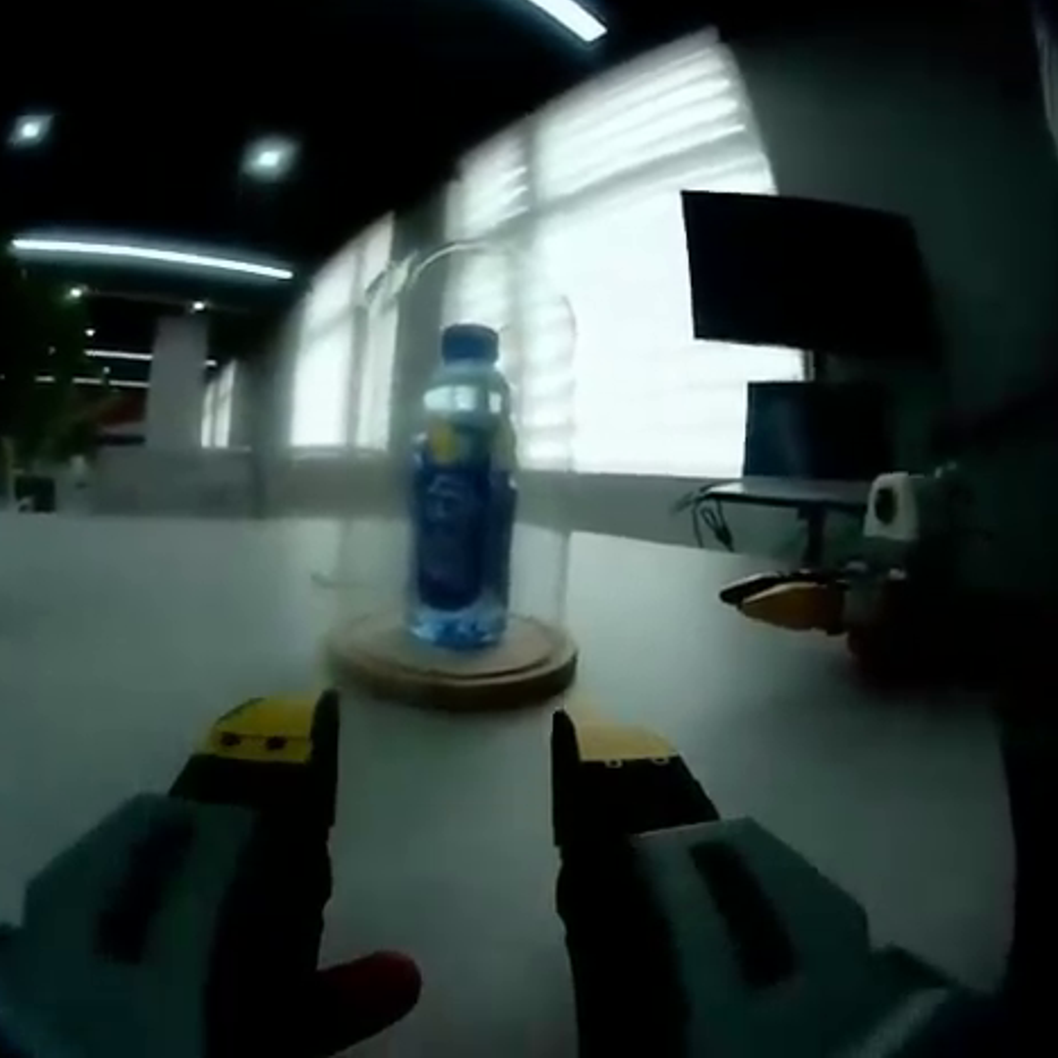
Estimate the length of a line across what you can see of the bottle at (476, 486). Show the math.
Physical size ≈ 6.6 cm
Opposite edges: (411, 485), (515, 488)
Size in pixels = √((515 - 411)² + (488 - 485)²) = 104 px
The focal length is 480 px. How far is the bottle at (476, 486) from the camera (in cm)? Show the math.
Distance = focal length · physical size / size in pixels = 480 · 6.6 / 104 = 30.5 cm
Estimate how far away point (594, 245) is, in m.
1.69
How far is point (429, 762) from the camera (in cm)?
19.4
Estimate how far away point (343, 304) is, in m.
3.49
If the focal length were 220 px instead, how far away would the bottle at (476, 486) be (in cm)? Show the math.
Distance = focal length · physical size / size in pixels = 220 · 6.6 / 104 = 14.0 cm
